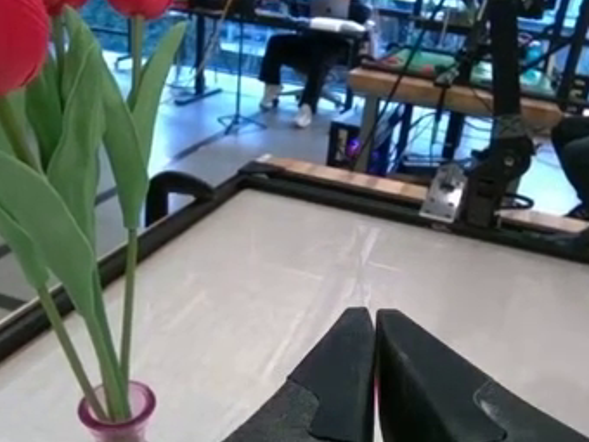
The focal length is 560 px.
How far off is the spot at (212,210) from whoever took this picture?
About 31.1 inches
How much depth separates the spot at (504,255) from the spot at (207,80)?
About 150.3 inches
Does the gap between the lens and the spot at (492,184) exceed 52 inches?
No
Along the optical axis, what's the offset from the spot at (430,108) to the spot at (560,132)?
About 17.1 inches
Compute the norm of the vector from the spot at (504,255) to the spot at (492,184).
About 4.0 inches
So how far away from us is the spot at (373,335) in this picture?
About 3.6 inches
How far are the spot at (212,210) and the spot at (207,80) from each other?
About 156.7 inches
